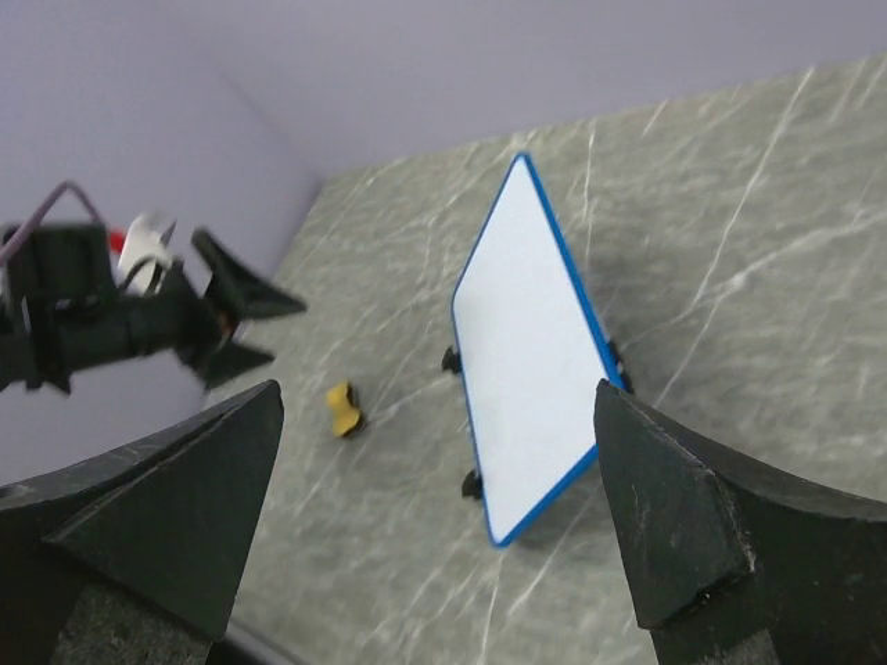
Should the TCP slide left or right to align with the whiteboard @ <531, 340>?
The answer is right.
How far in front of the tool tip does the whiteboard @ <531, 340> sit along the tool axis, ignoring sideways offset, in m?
The whiteboard @ <531, 340> is 0.190 meters ahead.
